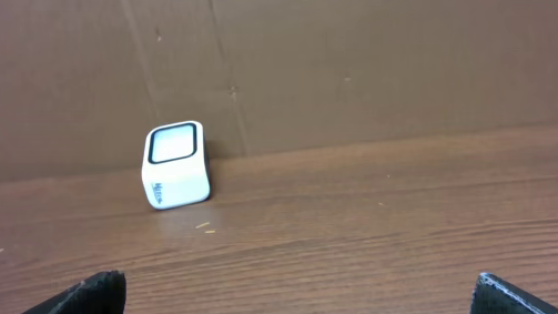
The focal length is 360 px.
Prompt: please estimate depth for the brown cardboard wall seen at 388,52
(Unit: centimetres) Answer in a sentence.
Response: The brown cardboard wall seen at 388,52 is at a depth of 55.8 cm.

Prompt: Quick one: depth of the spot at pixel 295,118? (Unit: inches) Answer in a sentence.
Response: Relative to the camera, the spot at pixel 295,118 sits at a depth of 24.5 in.

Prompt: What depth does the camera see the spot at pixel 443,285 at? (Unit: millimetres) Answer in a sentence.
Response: The spot at pixel 443,285 appears at a camera distance of 314 mm.

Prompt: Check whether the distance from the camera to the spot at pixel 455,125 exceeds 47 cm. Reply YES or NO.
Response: YES

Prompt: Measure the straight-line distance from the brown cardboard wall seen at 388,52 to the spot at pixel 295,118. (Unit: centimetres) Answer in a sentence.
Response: A straight line from the brown cardboard wall seen at 388,52 to the spot at pixel 295,118 would be 18.5 cm long.

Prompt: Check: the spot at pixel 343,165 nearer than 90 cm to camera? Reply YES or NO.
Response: YES

